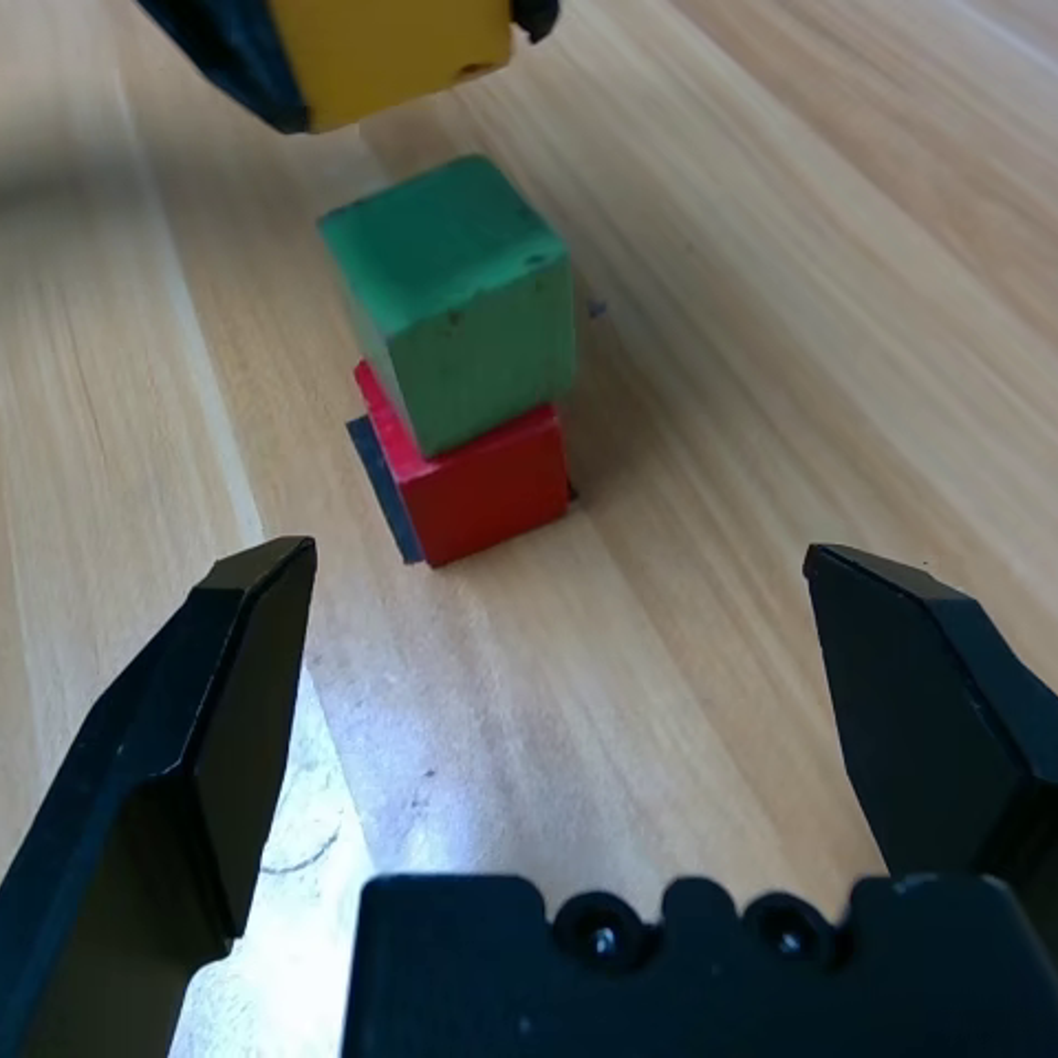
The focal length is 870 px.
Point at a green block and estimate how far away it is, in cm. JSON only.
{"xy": [459, 281], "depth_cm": 16.9}
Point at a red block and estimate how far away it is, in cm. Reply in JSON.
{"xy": [497, 486], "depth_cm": 20.9}
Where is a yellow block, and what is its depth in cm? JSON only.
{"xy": [364, 56], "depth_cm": 13.3}
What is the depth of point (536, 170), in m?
0.306
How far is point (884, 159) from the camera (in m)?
0.285
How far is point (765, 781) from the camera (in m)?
0.184
